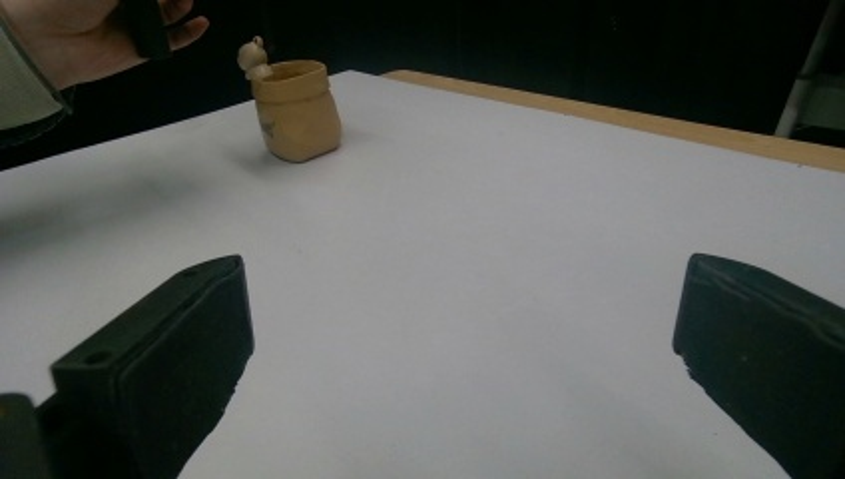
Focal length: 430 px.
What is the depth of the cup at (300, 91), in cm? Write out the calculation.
Physical span ≈ 7.0 cm
Edges: (255, 107), (327, 83)
Apparent span = √((327 - 255)² + (107 - 83)²) = 76 px
Depth = focal length · physical span / apparent span = 430 · 7.0 / 76 = 39.6 cm
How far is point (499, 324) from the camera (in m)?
0.22
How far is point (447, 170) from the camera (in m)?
0.38
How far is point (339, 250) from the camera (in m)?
0.29
